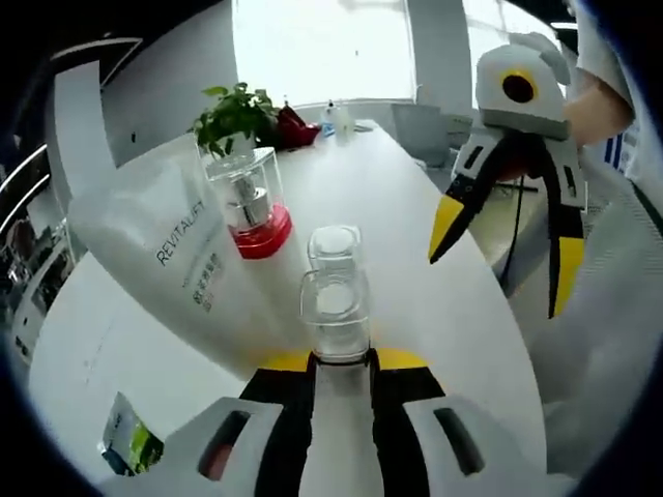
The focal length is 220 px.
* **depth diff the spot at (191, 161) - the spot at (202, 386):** -89 mm
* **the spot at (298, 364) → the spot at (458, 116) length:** 2586 mm
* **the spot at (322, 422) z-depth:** 133 mm
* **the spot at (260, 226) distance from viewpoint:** 110 mm
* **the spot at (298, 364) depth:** 92 mm
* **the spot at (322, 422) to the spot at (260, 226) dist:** 154 mm
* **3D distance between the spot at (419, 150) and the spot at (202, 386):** 1645 mm
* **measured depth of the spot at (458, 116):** 1764 mm
